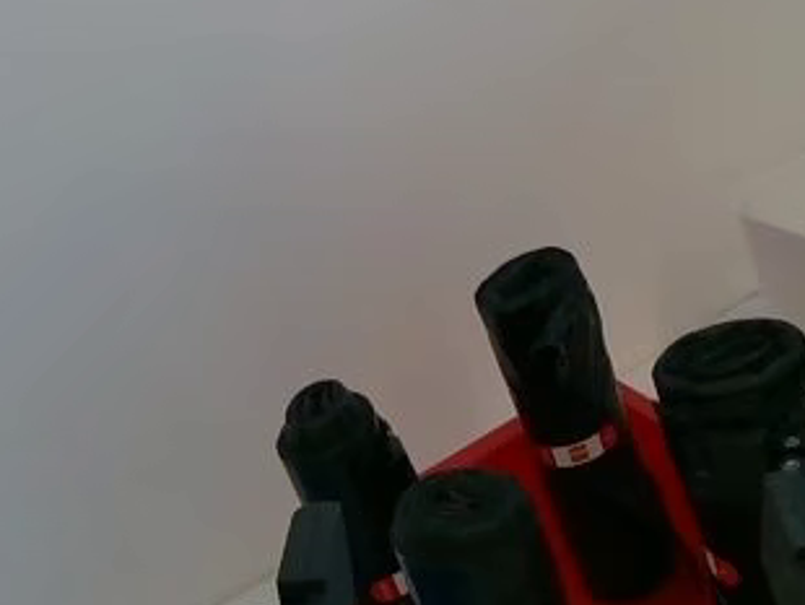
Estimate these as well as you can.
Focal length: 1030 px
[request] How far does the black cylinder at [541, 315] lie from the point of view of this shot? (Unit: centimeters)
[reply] 39.5
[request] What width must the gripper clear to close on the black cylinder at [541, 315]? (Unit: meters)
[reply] 0.039
